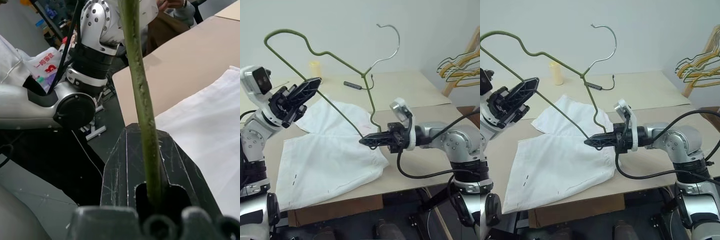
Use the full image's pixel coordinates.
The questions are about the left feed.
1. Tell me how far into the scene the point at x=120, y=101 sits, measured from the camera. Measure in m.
0.557 m
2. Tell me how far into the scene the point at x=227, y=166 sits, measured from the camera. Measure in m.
0.258 m
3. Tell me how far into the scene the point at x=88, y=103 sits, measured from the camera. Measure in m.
0.313 m
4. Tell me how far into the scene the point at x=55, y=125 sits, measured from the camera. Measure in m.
0.321 m
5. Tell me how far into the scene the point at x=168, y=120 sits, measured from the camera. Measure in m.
0.395 m
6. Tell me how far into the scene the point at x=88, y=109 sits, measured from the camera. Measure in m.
0.318 m
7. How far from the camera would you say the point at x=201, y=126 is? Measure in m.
0.338 m
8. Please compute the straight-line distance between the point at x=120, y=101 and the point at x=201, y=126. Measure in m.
0.268 m
